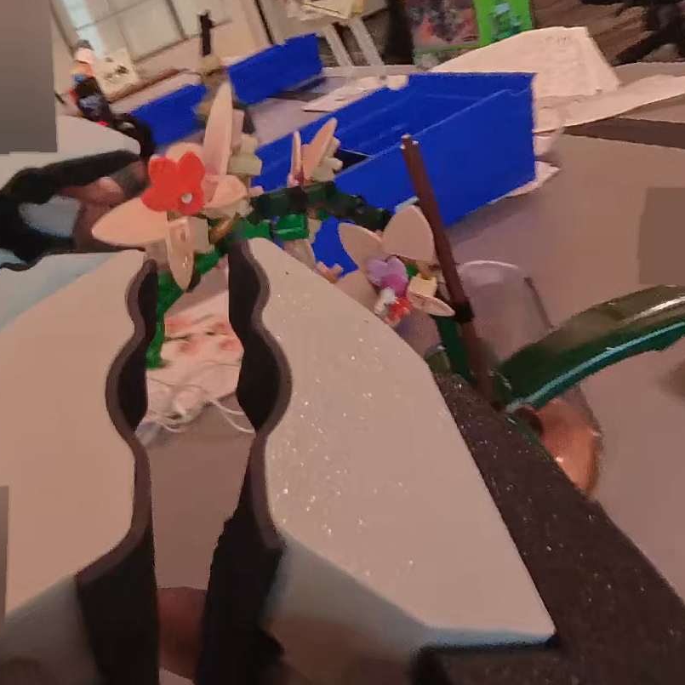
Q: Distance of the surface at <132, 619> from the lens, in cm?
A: 7
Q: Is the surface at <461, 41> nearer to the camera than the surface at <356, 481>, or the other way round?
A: surface at <356, 481>
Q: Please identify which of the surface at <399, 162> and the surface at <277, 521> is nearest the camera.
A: surface at <277, 521>
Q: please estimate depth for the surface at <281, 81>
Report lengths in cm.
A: 178
